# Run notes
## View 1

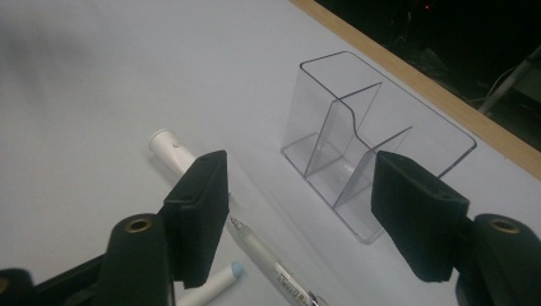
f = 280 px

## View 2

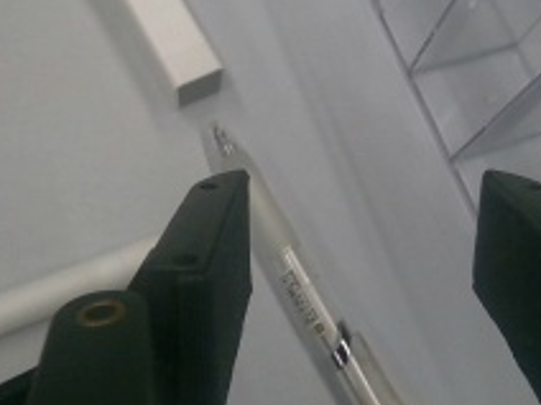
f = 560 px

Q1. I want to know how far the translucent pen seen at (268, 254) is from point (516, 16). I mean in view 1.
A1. 179.7 cm

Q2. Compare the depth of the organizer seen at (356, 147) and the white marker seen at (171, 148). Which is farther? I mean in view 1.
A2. the white marker

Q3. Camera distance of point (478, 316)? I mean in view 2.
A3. 19.9 cm

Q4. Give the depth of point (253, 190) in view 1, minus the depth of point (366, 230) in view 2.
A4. 5.1 cm

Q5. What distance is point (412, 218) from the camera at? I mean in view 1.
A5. 7.8 cm

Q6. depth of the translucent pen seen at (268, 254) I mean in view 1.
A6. 21.2 cm

